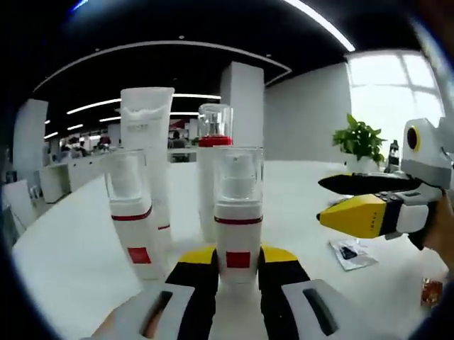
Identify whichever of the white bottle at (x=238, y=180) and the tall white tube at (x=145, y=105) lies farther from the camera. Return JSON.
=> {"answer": "tall white tube"}
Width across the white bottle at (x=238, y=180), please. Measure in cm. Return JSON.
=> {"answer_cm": 2.6}
